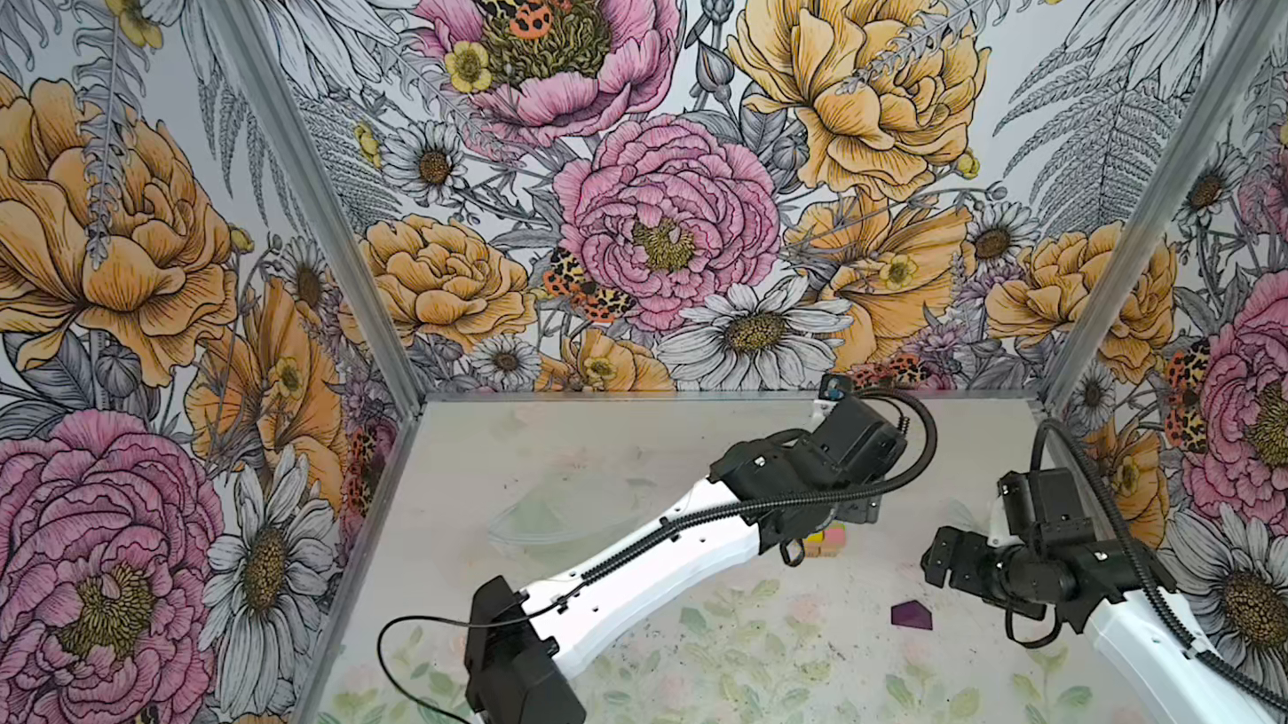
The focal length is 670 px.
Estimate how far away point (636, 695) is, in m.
0.894
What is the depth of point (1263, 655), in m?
0.817
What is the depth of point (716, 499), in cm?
52.7
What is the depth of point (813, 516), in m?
0.550
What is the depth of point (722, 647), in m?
0.930
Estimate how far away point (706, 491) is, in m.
0.534
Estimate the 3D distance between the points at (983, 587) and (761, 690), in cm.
33.2
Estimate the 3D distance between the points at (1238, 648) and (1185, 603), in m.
0.474
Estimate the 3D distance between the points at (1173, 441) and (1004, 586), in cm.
50.1
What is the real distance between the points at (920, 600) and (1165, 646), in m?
0.477
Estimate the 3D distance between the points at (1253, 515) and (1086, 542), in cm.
40.0
